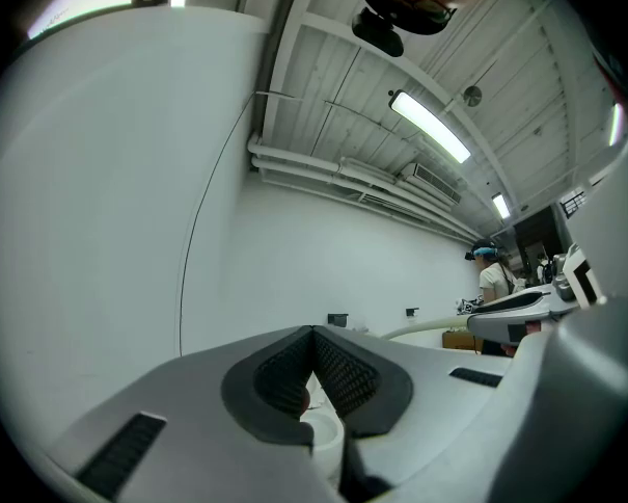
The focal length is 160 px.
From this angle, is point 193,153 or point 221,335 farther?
point 221,335

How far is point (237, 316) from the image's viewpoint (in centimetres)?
119.1

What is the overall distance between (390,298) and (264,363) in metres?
2.013

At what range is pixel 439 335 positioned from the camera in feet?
5.831

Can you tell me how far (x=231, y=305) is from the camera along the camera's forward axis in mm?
1214

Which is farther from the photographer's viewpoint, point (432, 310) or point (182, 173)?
point (432, 310)

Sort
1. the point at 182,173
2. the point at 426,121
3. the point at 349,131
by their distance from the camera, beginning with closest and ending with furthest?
1. the point at 182,173
2. the point at 426,121
3. the point at 349,131

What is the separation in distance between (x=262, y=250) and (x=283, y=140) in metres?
1.337

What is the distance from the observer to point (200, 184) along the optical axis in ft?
2.160

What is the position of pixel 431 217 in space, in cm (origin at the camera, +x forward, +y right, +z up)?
(230.4, 203.0, 58.0)

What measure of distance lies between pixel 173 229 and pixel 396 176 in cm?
251.1

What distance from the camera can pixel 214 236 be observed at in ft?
3.330

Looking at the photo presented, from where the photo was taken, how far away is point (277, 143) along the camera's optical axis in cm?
166.5

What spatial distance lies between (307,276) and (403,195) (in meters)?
1.670

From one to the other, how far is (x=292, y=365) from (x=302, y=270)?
1470mm

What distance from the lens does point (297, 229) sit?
1.709 metres

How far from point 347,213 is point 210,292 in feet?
5.865

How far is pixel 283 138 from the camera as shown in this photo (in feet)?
5.250

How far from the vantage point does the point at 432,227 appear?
103.28 inches

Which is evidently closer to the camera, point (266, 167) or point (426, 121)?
point (426, 121)

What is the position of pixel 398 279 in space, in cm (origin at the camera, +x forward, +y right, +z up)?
(190.8, 110.8, -36.7)

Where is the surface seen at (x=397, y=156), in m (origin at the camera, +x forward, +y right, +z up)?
(1.722, 1.089, 1.249)

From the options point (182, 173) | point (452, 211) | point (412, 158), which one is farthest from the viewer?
point (452, 211)
